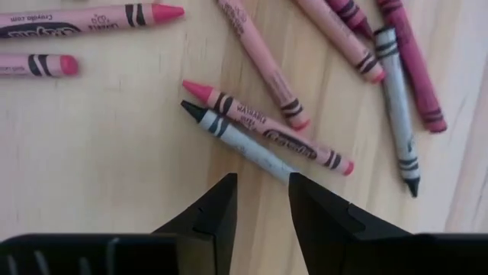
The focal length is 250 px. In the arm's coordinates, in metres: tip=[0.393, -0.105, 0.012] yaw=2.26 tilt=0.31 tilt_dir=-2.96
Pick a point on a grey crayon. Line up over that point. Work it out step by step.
Grey crayon: at (240, 141)
Where the gripper would land: (260, 173)
Error right in the picture ~ -0.011 m
Error up in the picture ~ 0.016 m
Picture right, in the arm's axes = (cos(yaw), sin(yaw)) = (cos(2.26), sin(2.26)) = (-0.636, 0.772)
Picture up, in the arm's axes = (-sin(yaw), cos(yaw)) = (-0.772, -0.636)
Move = error right * picture right + error up * picture up = -0.011 * (-0.636, 0.772) + 0.016 * (-0.772, -0.636) = (-0.005, -0.019) m
Target = tip + move = (0.393, -0.105) + (-0.005, -0.019) = (0.388, -0.124) m
Distance to move = sqrt((-0.005)**2 + (-0.019)**2) = 0.01965 m
Already lined up (within 0.02 m)? 0.01965 < 0.02, so yes
